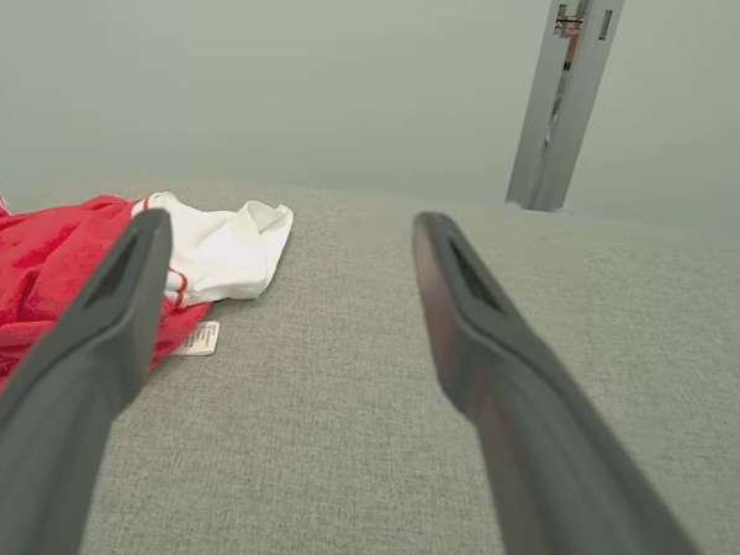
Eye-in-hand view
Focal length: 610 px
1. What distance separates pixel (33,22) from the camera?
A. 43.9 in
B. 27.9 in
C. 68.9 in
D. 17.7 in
B
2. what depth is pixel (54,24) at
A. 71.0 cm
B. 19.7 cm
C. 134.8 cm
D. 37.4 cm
A
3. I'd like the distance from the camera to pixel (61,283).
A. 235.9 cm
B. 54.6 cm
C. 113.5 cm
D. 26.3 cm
D
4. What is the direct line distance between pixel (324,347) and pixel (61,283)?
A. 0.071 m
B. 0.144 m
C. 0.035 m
B
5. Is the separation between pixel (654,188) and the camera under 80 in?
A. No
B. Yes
B
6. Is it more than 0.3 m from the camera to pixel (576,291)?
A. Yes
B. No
A
